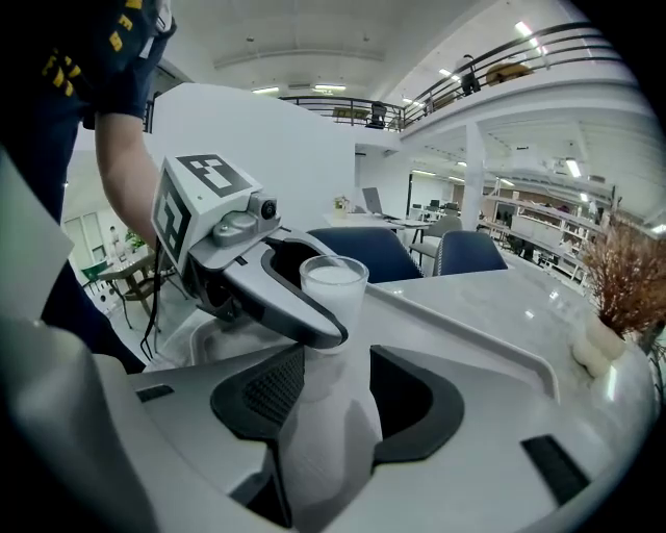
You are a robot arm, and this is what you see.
Prompt: Point x=400, y=138 vs point x=281, y=315: is the first one farther from the camera?
Response: yes

Prompt: From the camera's point of view, is point x=222, y=143 or point x=207, y=348 farther away? Tell me briefly.
Response: Point x=222, y=143, by depth.

Prompt: Using depth, how far is point x=400, y=138 from point x=281, y=315? No need to be exact. Tell me briefly.
Response: They're about 17 ft apart.

Prompt: If you measured from the camera, would point x=343, y=160 or point x=453, y=296 be closer? Tell me briefly.
Response: Point x=453, y=296 is closer.

Prompt: How far does point x=387, y=128 lie from the point of view of this shot? No need to be exact. Tell me briefly.
Response: Roughly 12 ft.

Prompt: How far from point x=387, y=128 is point x=207, y=348? No need to be exact. Tell me briefly.
Response: My estimate is 19 ft.

